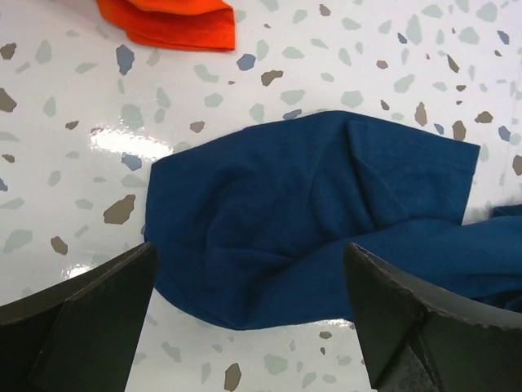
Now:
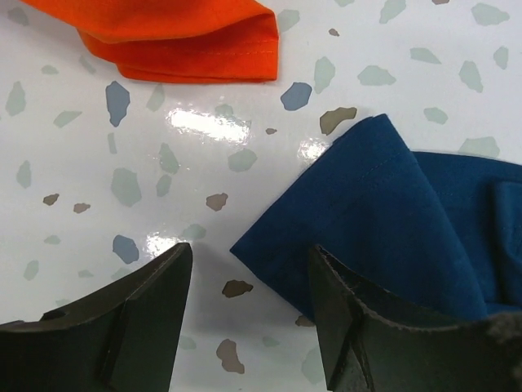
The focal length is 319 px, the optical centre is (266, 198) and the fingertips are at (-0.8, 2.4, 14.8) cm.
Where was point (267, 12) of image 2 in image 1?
[229, 7]
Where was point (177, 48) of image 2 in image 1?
[170, 25]
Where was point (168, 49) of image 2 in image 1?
[165, 25]
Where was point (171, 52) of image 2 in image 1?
[167, 27]
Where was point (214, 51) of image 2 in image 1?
[194, 29]
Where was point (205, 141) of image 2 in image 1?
[188, 87]
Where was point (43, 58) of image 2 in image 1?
[67, 25]
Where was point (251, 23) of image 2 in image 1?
[219, 13]
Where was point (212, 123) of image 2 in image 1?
[192, 76]
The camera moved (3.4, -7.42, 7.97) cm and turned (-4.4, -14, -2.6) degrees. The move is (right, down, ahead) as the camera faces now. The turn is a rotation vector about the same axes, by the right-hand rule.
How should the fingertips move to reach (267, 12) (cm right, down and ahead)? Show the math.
Same point in image 1: (229, 7)
Lens distortion: small
With the camera's turn undone = (229, 7) rotated by (4.4, 14, 2.6) degrees = (317, -29)
Parallax in x = 317 - 267 = 50 px
Pixels from centre = 317 - 266 = 51 px
Depth = (focal length * move right - pixels from centre * move ahead) / parallax = (319 * 3.4 - 51 * 7.97) / 50 = (1084.6 - 406.47) / 50 = 678.13 / 50 = 13.6 cm
Right of the camera = (x - centre x) * depth / focal length = (267 - 266) * 13.6 / 319 = 0.0 cm
Down from the camera = (y - centre y) * depth / focal length = (12 - 198) * 13.6 / 319 = -7.9 cm
Offset = (right, down, depth) - fingertips = (0.0, -7.9, 13.6) - (-0.8, 2.4, 14.8) = (0.8, -10.3, -1.2) cm
If I closed now, would that point be between the fingertips? no
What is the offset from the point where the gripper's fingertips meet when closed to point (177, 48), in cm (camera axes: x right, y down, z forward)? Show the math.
Same point in image 1: (170, 25)
Lens distortion: small
With the camera's turn undone = (170, 25) rotated by (4.4, 14, 2.6) degrees = (257, -3)
Parallax in x = 257 - 177 = 80 px
Pixels from centre = 257 - 266 = -9 px
Depth = (focal length * move right - pixels from centre * move ahead) / parallax = (319 * 3.4 - (-9) * 7.97) / 80 = (1084.6 - (-71.73)) / 80 = 1156.33 / 80 = 14.5 cm
Right of the camera = (x - centre x) * depth / focal length = (177 - 266) * 14.5 / 319 = -4.0 cm
Down from the camera = (y - centre y) * depth / focal length = (48 - 198) * 14.5 / 319 = -6.8 cm
Offset = (right, down, depth) - fingertips = (-4.0, -6.8, 14.5) - (-0.8, 2.4, 14.8) = (-3.2, -9.2, -0.3) cm
If I closed now, would that point be between the fingertips? no
